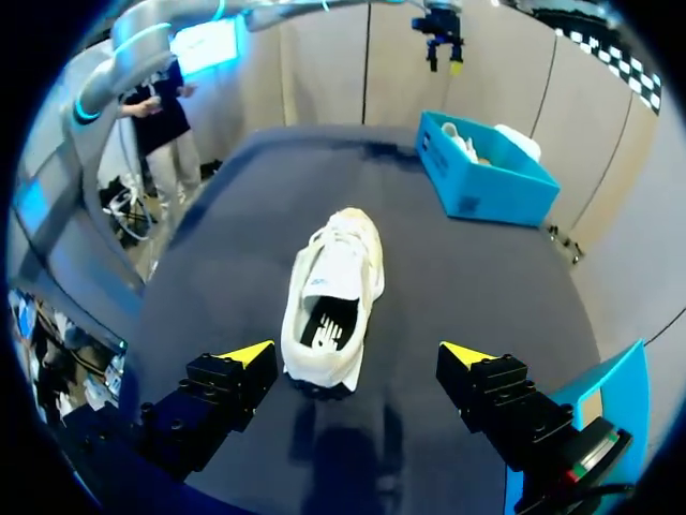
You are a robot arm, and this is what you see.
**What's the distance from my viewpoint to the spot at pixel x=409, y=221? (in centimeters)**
The spot at pixel x=409, y=221 sits about 44.7 cm away.

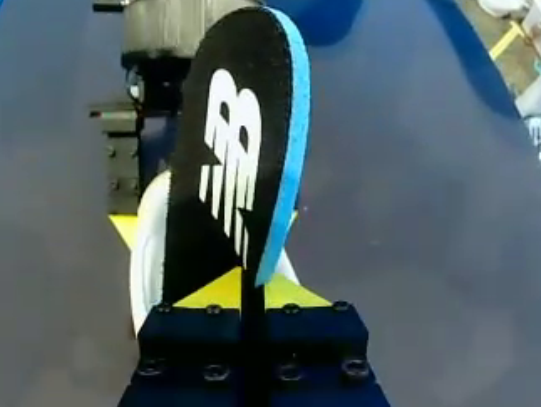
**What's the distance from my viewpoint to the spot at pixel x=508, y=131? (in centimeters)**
The spot at pixel x=508, y=131 sits about 33.8 cm away.

